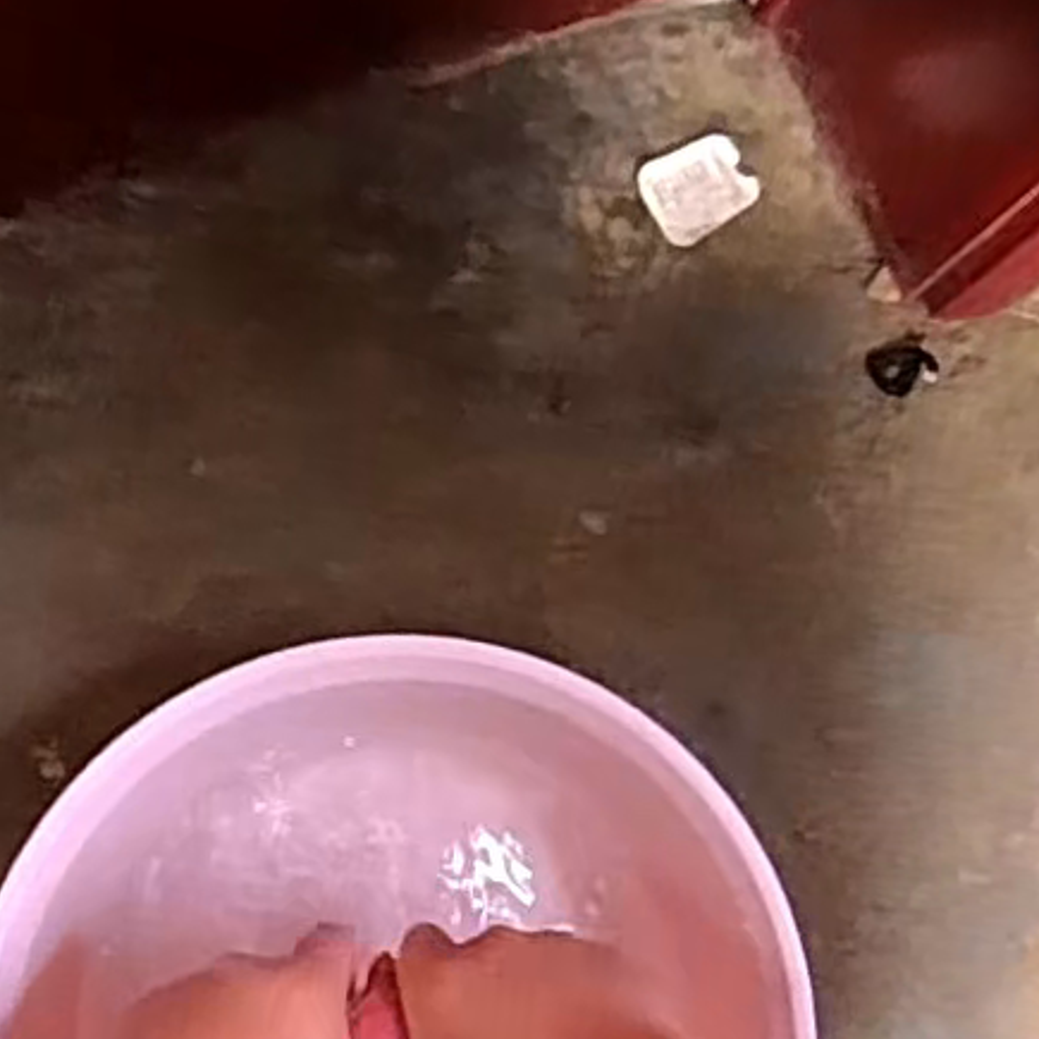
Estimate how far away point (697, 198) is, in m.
0.802
